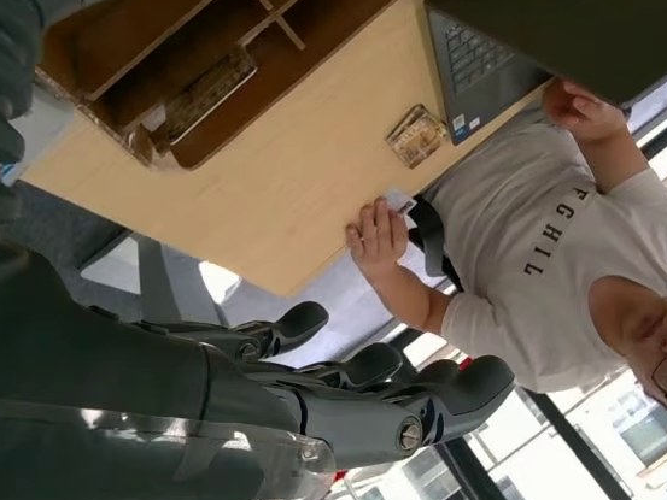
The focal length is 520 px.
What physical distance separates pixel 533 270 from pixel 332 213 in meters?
0.446

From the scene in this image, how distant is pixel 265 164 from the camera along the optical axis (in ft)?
1.788

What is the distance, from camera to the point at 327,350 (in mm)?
3247

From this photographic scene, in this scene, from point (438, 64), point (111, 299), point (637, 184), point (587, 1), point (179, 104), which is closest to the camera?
point (179, 104)

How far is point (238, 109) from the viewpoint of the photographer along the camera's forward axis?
0.298 meters

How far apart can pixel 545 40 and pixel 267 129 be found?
0.855ft

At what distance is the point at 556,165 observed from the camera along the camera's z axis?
0.972 meters

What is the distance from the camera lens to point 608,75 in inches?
12.93

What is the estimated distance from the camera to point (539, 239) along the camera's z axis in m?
0.928

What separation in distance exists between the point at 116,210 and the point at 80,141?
3.65 inches

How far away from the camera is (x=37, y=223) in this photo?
141.0 cm

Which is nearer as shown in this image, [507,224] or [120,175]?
[120,175]

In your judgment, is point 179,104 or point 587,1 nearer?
point 179,104

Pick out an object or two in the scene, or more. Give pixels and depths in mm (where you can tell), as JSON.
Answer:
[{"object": "reader", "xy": [33, 145]}, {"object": "white ID card", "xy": [399, 204], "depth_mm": 768}, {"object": "organizer", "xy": [163, 46]}]

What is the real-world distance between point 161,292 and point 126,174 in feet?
3.620

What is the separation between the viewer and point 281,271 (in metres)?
0.731

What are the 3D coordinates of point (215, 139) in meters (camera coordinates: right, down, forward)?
(-0.066, -0.063, 0.299)

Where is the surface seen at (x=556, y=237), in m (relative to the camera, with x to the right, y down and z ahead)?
(0.405, -0.022, 0.914)
